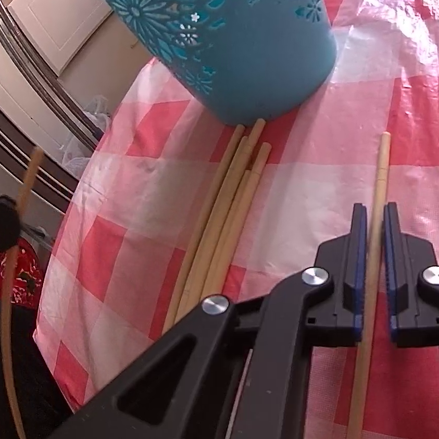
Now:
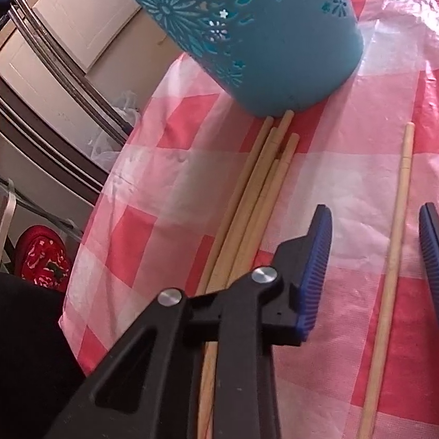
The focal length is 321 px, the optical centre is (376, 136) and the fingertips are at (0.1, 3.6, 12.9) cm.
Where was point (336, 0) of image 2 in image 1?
[310, 4]
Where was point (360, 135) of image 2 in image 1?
[332, 144]
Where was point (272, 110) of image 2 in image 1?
[242, 118]
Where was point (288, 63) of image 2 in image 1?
[260, 70]
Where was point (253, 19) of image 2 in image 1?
[225, 22]
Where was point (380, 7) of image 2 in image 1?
[354, 13]
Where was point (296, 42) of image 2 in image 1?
[267, 48]
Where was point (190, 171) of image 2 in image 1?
[160, 181]
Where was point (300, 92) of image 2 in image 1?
[272, 100]
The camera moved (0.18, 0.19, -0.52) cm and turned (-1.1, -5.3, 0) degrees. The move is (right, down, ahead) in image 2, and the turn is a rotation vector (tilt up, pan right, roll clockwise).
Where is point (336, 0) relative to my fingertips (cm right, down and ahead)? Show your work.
In image 1: (310, 4)
Lens distortion: too large to triangulate
Depth ≈ 16.7 cm
Right of the camera ≈ -2.2 cm
Down from the camera ≈ -7.6 cm
Offset = (right, down, depth) − fingertips = (-2.2, -7.6, 16.7) − (0.1, 3.6, 12.9) = (-2.3, -11.2, 3.8) cm
Between the fingers? no
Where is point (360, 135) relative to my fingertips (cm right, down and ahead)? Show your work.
In image 1: (332, 144)
Lens distortion: small
Corrected for the turn = (332, 144) rotated by (1.1, 5.3, 0) degrees = (362, 138)
Shift in y = 138 − 135 = 3 px, too small to triangulate
Depth ≈ 16.7 cm
Right of the camera = (x − centre x) × depth ÷ focal length = (360 − 376) × 16.7 ÷ 321 = -0.8 cm
Down from the camera = (y − centre y) × depth ÷ focal length = (135 − 136) × 16.7 ÷ 321 = -0.1 cm
Offset = (right, down, depth) − fingertips = (-0.8, -0.1, 16.7) − (0.1, 3.6, 12.9) = (-0.9, -3.7, 3.8) cm
Between the fingers? no
